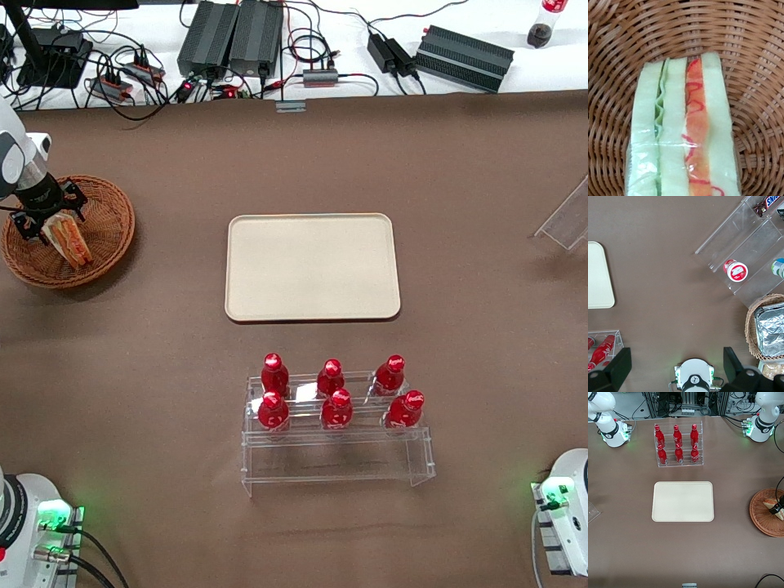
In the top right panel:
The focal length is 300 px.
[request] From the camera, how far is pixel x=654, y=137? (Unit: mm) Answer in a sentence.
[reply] That's 141 mm.
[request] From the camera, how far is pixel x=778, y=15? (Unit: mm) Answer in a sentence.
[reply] That's 189 mm.
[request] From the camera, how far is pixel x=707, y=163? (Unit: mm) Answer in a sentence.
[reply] That's 131 mm.
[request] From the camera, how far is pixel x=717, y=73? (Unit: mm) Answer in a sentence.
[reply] That's 165 mm.
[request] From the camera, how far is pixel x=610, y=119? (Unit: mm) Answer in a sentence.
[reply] That's 206 mm.
